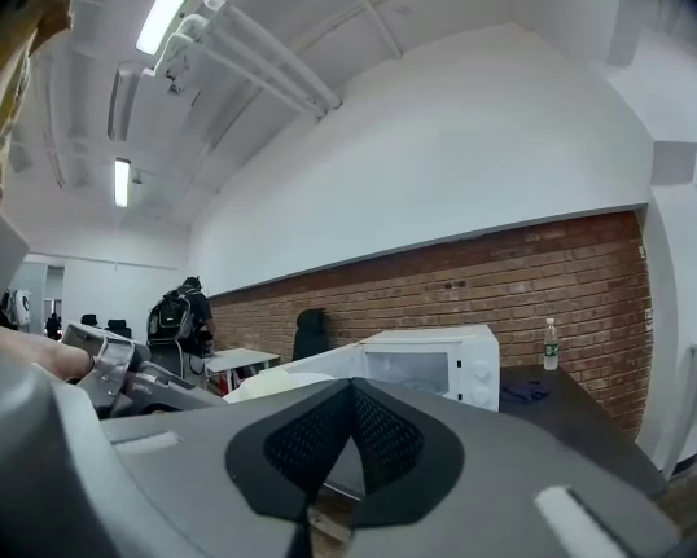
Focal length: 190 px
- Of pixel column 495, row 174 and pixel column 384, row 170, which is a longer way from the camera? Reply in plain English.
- Pixel column 384, row 170 sits farther back.
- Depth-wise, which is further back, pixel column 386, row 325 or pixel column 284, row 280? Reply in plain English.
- Pixel column 284, row 280 is deeper.
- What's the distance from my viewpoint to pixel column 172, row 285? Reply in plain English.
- I'd estimate 341 centimetres.
